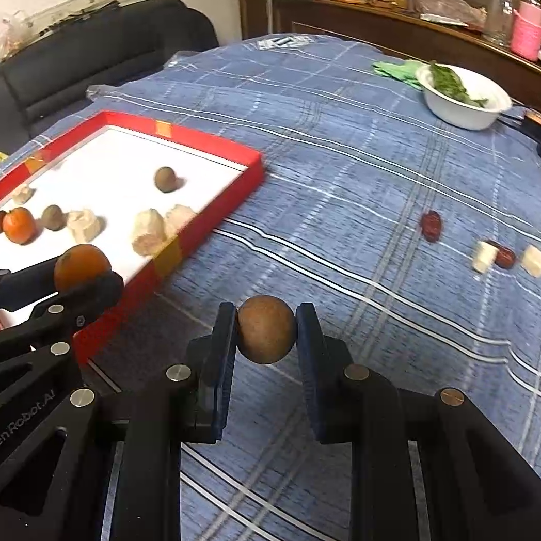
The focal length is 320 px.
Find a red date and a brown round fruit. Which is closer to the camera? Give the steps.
Red date: at (431, 225), depth ≈ 22.6 cm
Brown round fruit: at (267, 335), depth ≈ 10.3 cm
Depths: 10.3 < 22.6
Closer to the camera: brown round fruit
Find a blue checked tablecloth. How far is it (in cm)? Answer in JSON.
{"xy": [372, 159], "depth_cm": 30.3}
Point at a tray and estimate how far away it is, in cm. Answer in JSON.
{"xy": [212, 141], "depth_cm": 29.5}
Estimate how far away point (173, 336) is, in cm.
18.6
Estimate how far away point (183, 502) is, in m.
0.117
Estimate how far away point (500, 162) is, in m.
0.303
